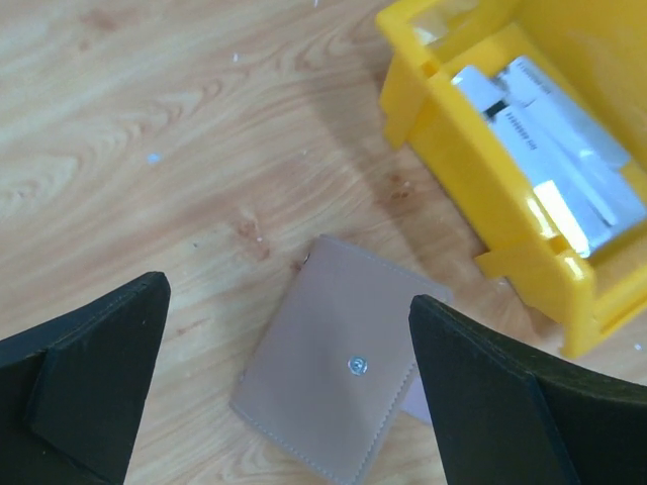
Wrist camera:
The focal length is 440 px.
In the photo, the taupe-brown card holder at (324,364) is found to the right of the gripper.
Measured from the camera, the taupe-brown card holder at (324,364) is 213 mm away.
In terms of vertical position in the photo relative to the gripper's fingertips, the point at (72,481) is further down.
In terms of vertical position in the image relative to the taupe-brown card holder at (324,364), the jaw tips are further up.
